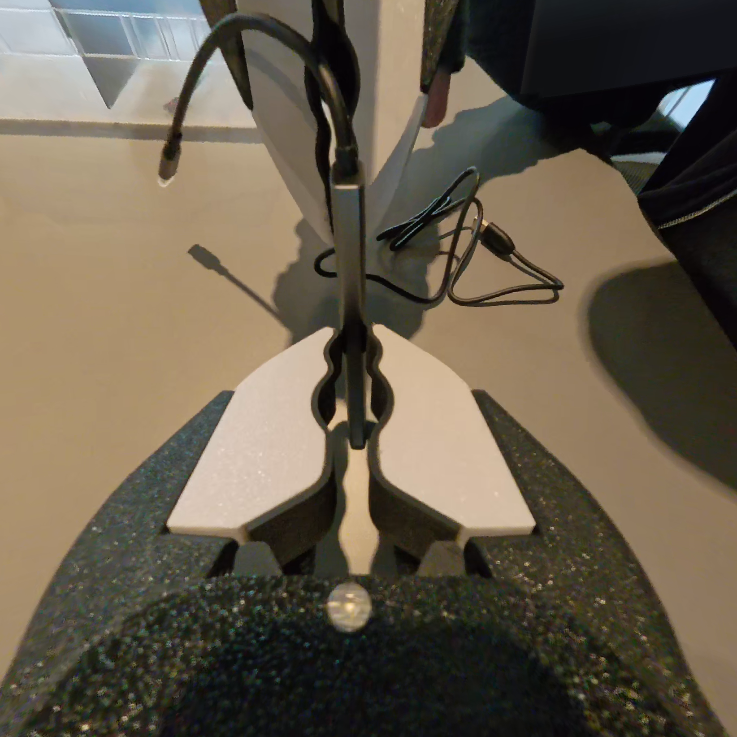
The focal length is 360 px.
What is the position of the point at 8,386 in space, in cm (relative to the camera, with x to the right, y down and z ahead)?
(-19.3, 1.0, 18.5)

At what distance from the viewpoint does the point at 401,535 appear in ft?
0.238

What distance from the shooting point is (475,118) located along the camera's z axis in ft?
1.169

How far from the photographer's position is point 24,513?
15.8 centimetres

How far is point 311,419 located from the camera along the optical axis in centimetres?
8.4

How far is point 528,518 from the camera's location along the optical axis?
6.6 cm

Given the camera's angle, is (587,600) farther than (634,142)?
No

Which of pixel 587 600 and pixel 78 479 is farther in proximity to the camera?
pixel 78 479

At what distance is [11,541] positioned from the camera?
15.2 cm

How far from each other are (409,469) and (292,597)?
32 millimetres

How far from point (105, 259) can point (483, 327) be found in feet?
0.831

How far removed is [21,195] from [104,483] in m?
0.243

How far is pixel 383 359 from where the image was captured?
0.351 feet

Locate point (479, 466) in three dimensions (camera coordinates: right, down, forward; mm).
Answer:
(22, 20, 75)

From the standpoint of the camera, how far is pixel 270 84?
12.5cm

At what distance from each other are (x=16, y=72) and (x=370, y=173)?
1.137 ft

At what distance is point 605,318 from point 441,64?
0.613 feet

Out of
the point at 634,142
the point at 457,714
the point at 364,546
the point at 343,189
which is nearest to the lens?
the point at 457,714

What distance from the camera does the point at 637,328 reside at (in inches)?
9.54

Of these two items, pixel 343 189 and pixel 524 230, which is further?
pixel 524 230

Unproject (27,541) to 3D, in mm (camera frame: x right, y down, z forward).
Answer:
(-149, 76, 153)

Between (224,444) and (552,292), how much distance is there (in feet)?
0.801

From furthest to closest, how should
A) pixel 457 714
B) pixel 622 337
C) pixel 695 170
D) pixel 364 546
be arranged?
pixel 695 170 → pixel 622 337 → pixel 364 546 → pixel 457 714
